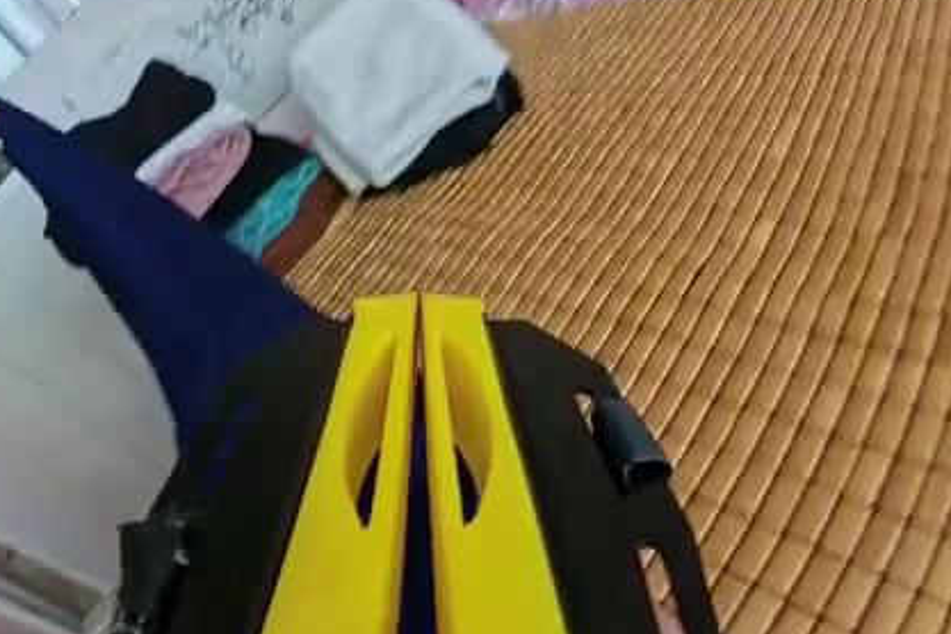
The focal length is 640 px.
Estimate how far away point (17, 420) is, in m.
1.205
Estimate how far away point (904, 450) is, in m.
0.301
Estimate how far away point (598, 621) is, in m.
0.063
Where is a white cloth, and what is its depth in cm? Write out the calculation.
Pixel: (397, 60)
Opposite edges: (316, 136), (459, 11)
Size in pixels = sqrt((459 - 316)^2 + (136 - 11)^2) = 190 px
Actual size: about 26.5 cm
Distance from the camera = focal length * actual size / size in pixels = 640 * 26.5 / 190 = 89.3 cm
